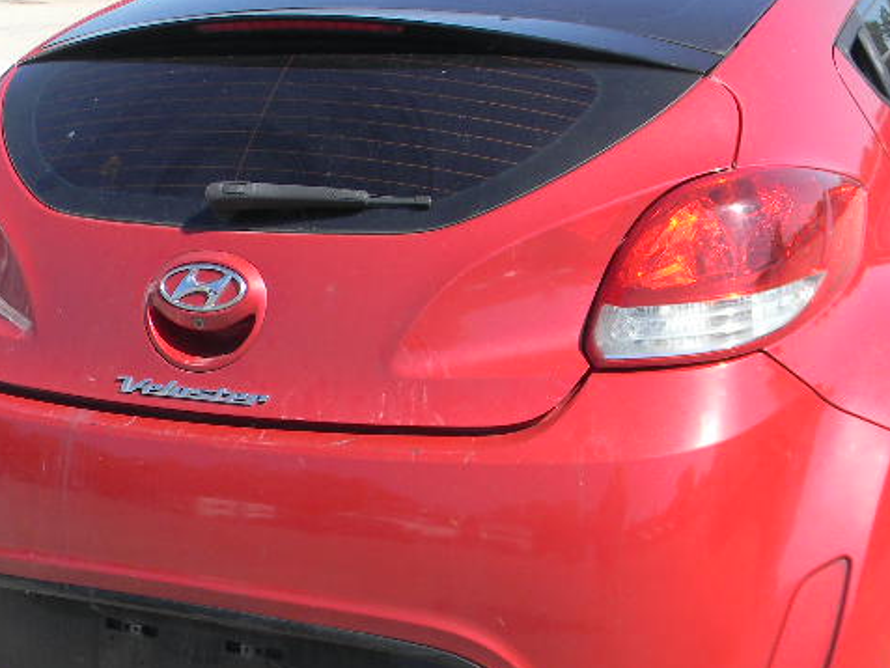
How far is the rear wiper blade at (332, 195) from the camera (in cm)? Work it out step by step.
Edges: (204, 195), (428, 196)
Physical size: about 28.9 cm
Size in pixels = sqrt((428 - 204)^2 + (196 - 195)^2) = 224 px
Focal length: about 1540 px
Distance from the camera = focal length * physical size / size in pixels = 1540 * 28.9 / 224 = 198.7 cm
